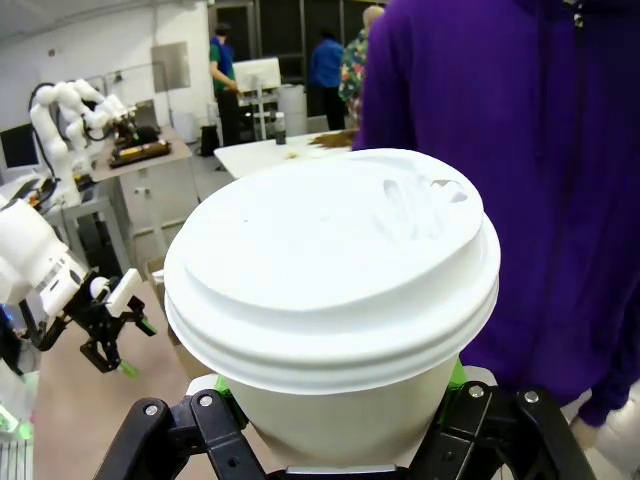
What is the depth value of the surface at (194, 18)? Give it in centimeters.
Around 499.7 centimeters
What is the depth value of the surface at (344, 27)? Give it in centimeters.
Around 550.4 centimeters
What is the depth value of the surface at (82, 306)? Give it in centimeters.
Around 45.2 centimeters
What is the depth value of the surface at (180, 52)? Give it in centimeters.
Around 519.7 centimeters
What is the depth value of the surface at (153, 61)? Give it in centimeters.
Around 505.6 centimeters
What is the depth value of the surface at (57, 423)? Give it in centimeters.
Around 50.9 centimeters
